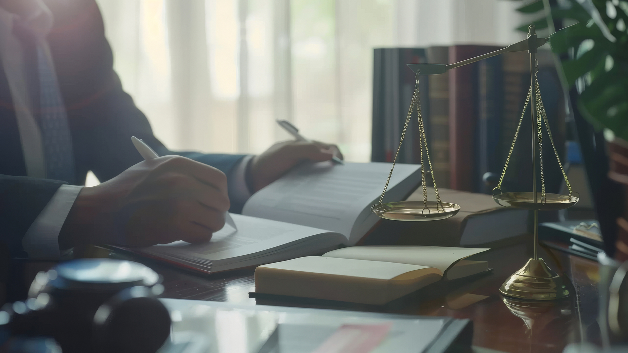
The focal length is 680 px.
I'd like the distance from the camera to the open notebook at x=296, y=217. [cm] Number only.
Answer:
56.2
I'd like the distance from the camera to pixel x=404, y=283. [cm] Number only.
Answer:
38.2
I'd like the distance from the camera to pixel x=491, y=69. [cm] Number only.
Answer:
67.3
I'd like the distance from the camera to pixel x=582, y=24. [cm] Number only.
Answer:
31.3
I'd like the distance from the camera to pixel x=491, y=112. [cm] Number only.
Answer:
67.6
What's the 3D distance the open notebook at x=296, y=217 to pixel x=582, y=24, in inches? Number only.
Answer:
11.9
